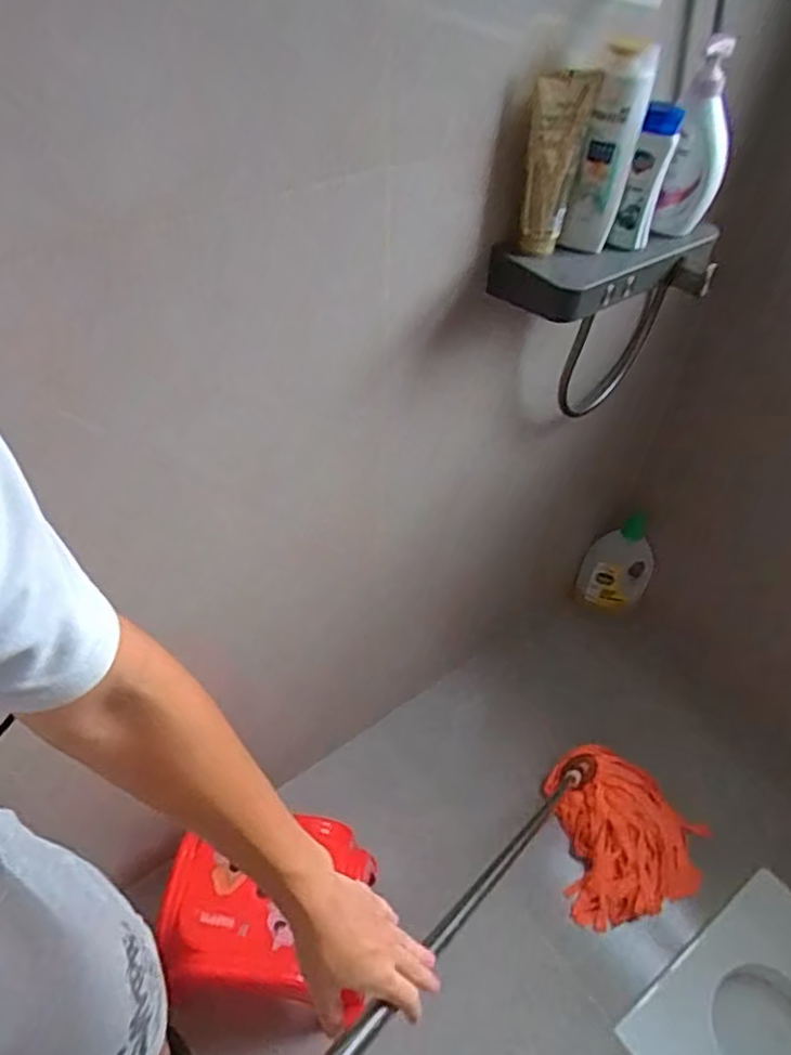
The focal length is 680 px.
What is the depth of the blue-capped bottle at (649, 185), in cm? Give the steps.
Opposite edges: (670, 102), (624, 251)
True span ≈ 18.6 cm
Span in pixels = √((670 - 624)² + (251 - 102)²) = 156 px
Depth = focal length × true span / span in pixels = 680 × 18.6 / 156 = 81.1 cm
